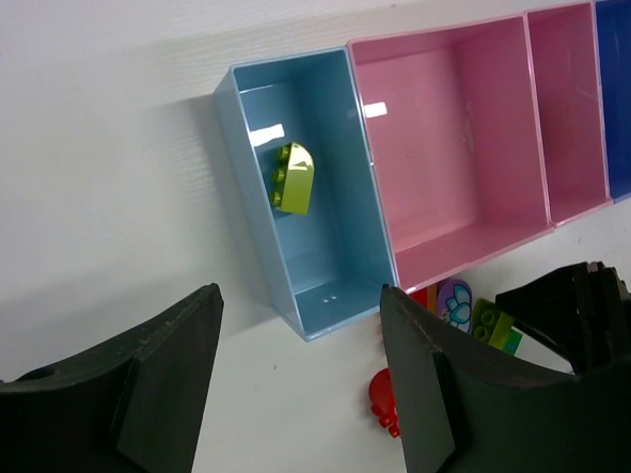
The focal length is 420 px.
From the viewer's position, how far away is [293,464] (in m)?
0.346

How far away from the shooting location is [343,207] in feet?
1.031

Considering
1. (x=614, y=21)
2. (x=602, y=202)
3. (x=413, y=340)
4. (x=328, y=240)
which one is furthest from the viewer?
(x=614, y=21)

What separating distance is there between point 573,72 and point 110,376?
412 millimetres

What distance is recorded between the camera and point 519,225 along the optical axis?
1.145ft

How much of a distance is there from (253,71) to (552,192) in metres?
0.316

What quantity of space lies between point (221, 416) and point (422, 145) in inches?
10.82

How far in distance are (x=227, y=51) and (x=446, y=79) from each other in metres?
0.189

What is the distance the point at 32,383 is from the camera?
2.55 inches

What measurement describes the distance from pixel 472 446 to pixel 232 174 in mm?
264

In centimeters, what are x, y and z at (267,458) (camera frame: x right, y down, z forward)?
(-3.9, 18.1, 33.7)

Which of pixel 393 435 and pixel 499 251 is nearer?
pixel 499 251

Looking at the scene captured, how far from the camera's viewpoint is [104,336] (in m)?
0.280

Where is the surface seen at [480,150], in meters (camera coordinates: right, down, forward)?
(0.148, -0.077, 0.373)

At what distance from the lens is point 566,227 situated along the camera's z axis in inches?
17.51

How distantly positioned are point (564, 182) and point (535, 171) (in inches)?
3.32

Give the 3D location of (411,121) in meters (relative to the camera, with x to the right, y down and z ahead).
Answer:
(0.081, -0.097, 0.354)

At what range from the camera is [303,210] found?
290 millimetres

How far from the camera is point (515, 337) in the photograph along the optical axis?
383 millimetres

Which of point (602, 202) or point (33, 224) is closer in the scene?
point (33, 224)

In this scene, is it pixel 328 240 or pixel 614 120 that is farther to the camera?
pixel 614 120

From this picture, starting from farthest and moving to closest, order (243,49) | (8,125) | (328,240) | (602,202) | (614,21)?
(614,21) → (602,202) → (328,240) → (243,49) → (8,125)

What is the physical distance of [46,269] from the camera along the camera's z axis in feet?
0.862
